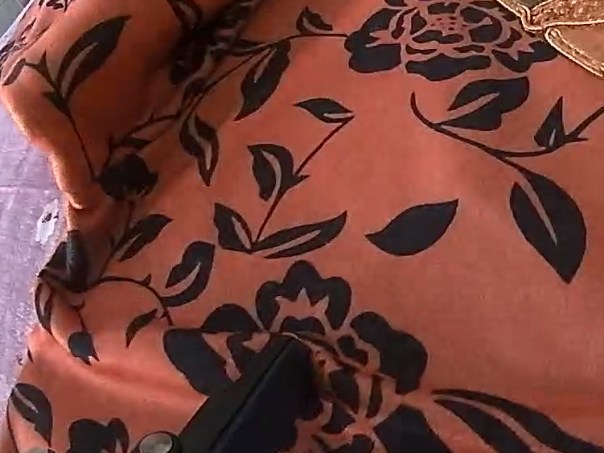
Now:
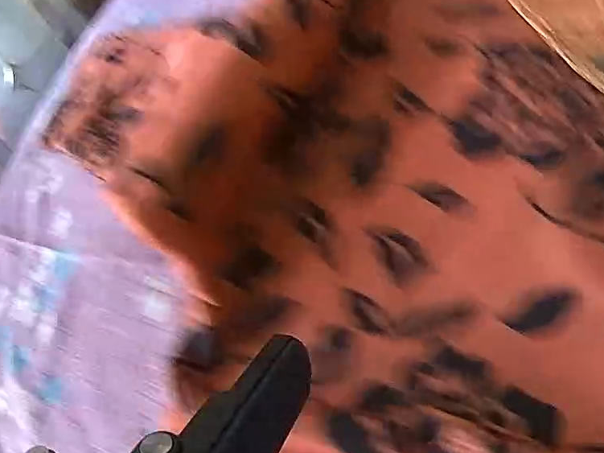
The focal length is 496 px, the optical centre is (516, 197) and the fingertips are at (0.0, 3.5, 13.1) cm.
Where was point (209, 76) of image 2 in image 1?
out of view
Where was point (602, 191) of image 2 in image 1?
[499, 106]
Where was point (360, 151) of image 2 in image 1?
[255, 69]
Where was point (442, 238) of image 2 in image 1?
[321, 152]
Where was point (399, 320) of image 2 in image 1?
[262, 236]
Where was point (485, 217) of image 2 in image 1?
[368, 129]
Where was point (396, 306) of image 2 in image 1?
[263, 221]
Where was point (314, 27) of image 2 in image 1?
out of view
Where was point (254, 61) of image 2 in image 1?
out of view
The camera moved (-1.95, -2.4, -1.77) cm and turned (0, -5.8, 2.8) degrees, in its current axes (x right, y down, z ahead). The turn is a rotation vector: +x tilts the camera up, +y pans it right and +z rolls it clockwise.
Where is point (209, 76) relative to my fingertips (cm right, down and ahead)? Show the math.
Same point in image 1: out of view, so can't triangulate
Estimated depth ≈ 15.2 cm
Right of the camera ≈ -11.2 cm
Down from the camera ≈ -4.4 cm
Offset = (right, down, depth) - fingertips = (-11.2, -4.4, 15.2) - (0.0, 3.5, 13.1) = (-11.2, -7.9, 2.1) cm
Would closing now pinch that exact spot? no
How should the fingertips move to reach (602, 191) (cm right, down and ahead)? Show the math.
Same point in image 1: (499, 106)
Lens distortion: small
With the camera's turn undone = (499, 106) rotated by (0, 5.8, -2.8) degrees = (545, 106)
Disparity in y = 106 - 191 = -85 px
Pixels from centre = 106 - 197 = -91 px
Depth = (focal length * move down - pixels from centre * move ahead) / disparity = (496 * (-2.4) - (-91) * (-1.77)) / (-85) = (-1190.4 - 161.07) / (-85) = -1351.47 / (-85) = 15.9 cm
Right of the camera = (x - centre x) * depth / focal length = (602 - 516) * 15.9 / 496 = 2.8 cm
Down from the camera = (y - centre y) * depth / focal length = (191 - 197) * 15.9 / 496 = -0.2 cm
Offset = (right, down, depth) - fingertips = (2.8, -0.2, 15.9) - (0.0, 3.5, 13.1) = (2.8, -3.7, 2.8) cm
Would closing now pinch that exact spot? no
